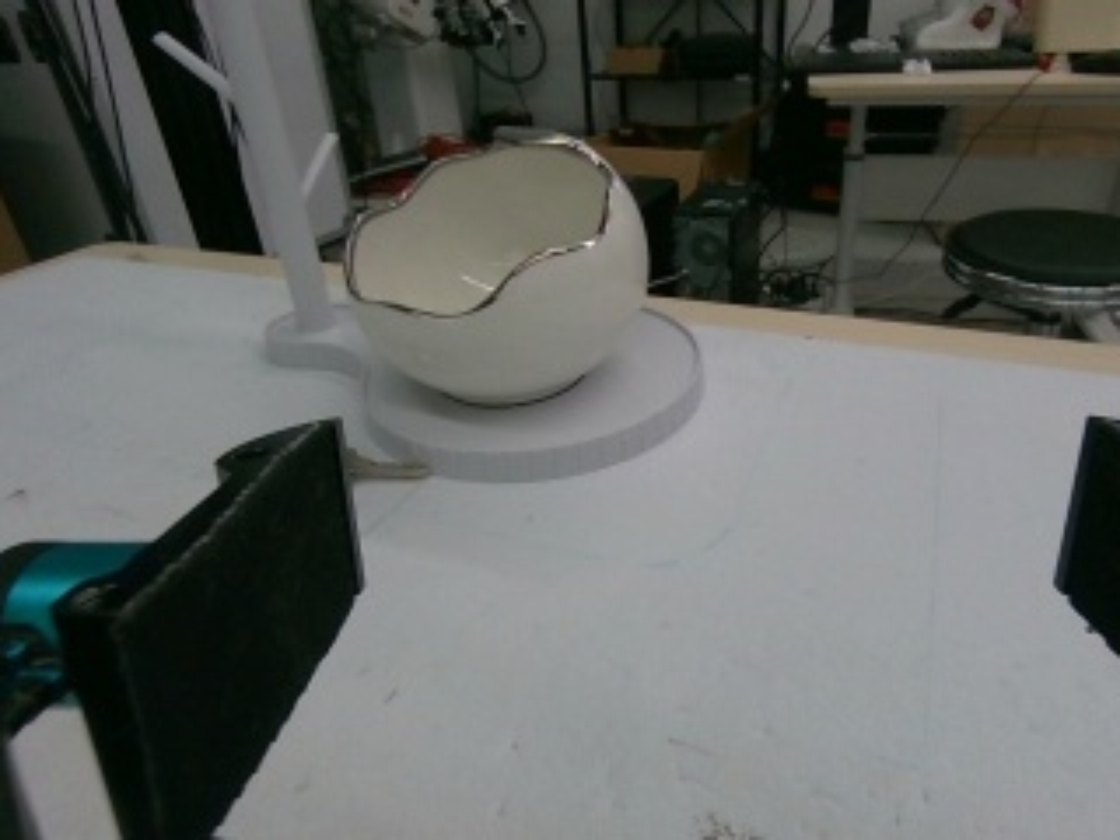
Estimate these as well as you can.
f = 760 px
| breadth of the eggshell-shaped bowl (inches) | 5.0 |
